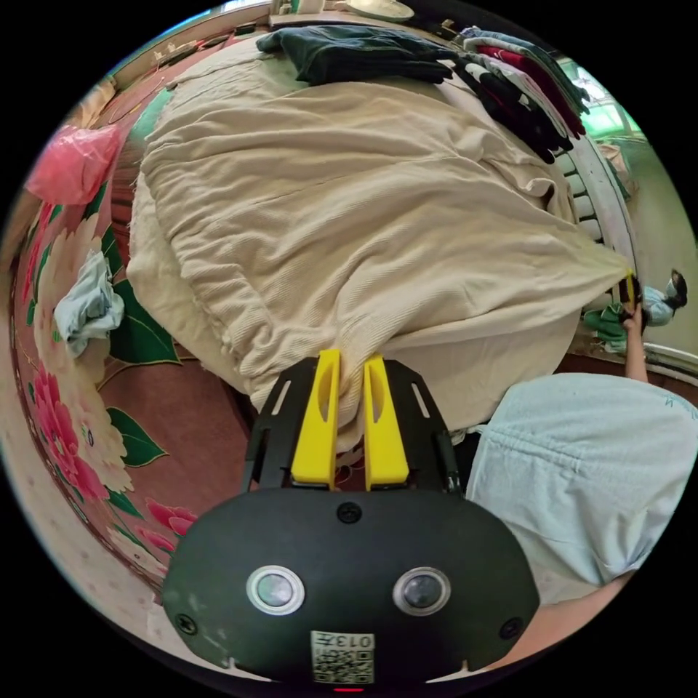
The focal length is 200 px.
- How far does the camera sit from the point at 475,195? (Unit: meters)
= 0.170
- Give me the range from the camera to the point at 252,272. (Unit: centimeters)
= 14.6
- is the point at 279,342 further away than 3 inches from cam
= Yes.
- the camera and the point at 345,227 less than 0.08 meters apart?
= No.
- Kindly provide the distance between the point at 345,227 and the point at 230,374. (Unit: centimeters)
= 16.3
